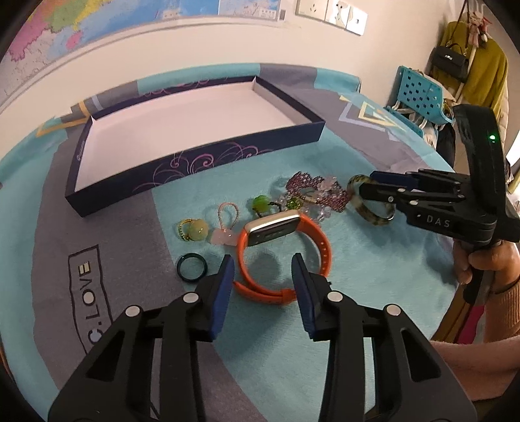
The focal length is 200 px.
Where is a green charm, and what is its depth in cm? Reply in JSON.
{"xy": [197, 230], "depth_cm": 14.0}
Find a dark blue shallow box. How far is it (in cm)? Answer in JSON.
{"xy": [91, 198], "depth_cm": 13.0}
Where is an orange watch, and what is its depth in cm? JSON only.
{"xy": [269, 227], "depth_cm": 13.6}
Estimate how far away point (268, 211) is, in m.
0.16
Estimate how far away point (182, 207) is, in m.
0.16
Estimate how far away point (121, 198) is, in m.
0.15
